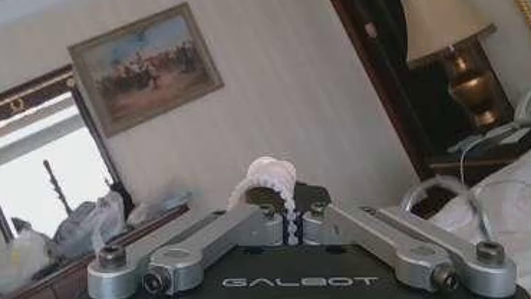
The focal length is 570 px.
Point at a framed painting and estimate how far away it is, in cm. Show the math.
Location: (147, 68)
Opposite edges: (85, 94), (203, 42)
Size in pixels = √((203 - 85)² + (94 - 42)²) = 129 px
Real size ≈ 82.2 cm
Distance = focal length · real size / size in pixels = 570 · 82.2 / 129 = 363.2 cm
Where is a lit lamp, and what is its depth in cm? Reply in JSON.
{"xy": [448, 23], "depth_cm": 257.0}
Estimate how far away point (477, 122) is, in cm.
271.1
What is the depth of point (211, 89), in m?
3.707
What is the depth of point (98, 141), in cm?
341.3
